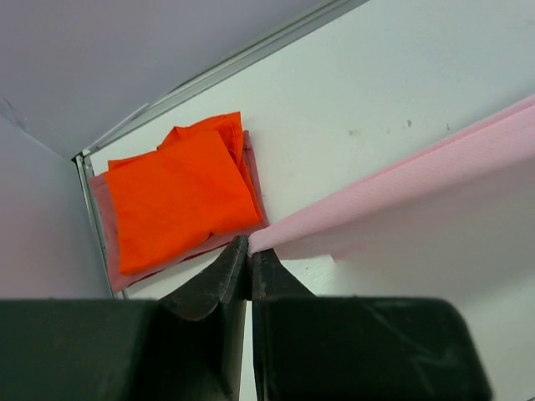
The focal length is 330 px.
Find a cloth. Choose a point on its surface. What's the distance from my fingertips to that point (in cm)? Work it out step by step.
Where the fingertips would meet: at (251, 243), depth: about 14.9 cm
Cloth: at (211, 200), depth: about 49.2 cm
Forward = object depth - fingertip depth = 49.2 - 14.9 = 34.3 cm
Right of the fingertips: about -7.4 cm
Down from the fingertips: about -2.5 cm
Total distance = sqrt(forward^2 + right^2 + down^2) = sqrt(34.3^2 + (-7.4)^2 + (-2.5)^2) = 35.2 cm
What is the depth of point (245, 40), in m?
0.689
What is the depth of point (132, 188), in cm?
54.3
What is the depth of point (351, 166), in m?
0.550
